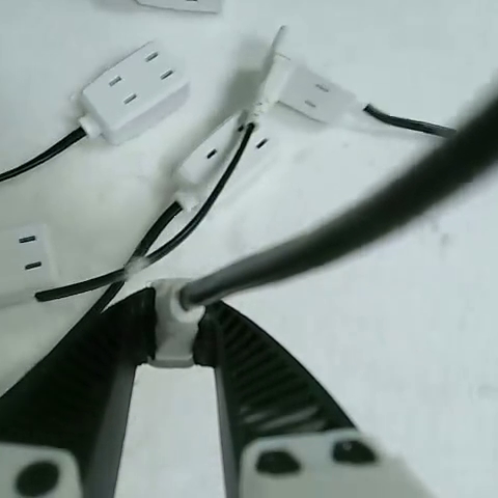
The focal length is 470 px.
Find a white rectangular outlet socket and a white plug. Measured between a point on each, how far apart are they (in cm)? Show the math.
White rectangular outlet socket: pixel (198, 173), depth ~ 22.0 cm
White plug: pixel (136, 93), depth ~ 22.9 cm
Offset in the image plane ~ 5.0 cm
Depth offset = 22.9 - 22.0 = 0.9 cm
Straight-line distance = sqrt(offset in the image plane**2 + depth offset**2) = sqrt(5.0**2 + 0.9**2) = 5.1 cm
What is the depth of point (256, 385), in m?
0.096
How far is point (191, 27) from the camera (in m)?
0.266
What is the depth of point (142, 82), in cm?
23.1
